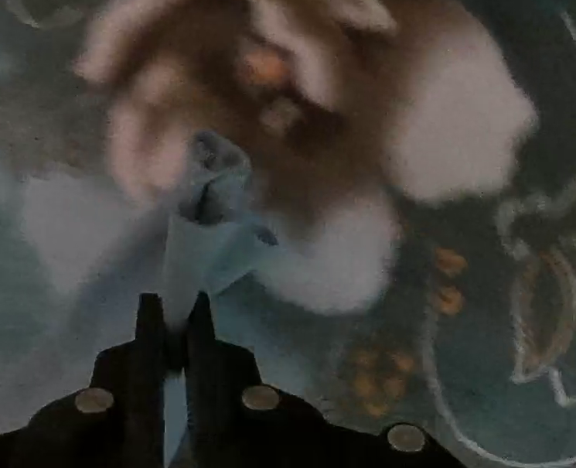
Judging from the image, how far is the surface at column 145, row 206 from the surface at column 319, row 136? around 7.8 cm
Estimate how far from the lens the surface at column 507, row 302 is. around 12.4 cm
Need the closer of the surface at column 145, row 206 and the surface at column 567, row 174 to the camera. the surface at column 567, row 174
Is the surface at column 531, row 289 or the surface at column 27, row 2 the nearer one? the surface at column 531, row 289
For this image, determine the depth of the surface at column 455, row 186. around 12.5 cm
So how far away from us is the surface at column 319, row 136 in this picture? around 14.0 cm
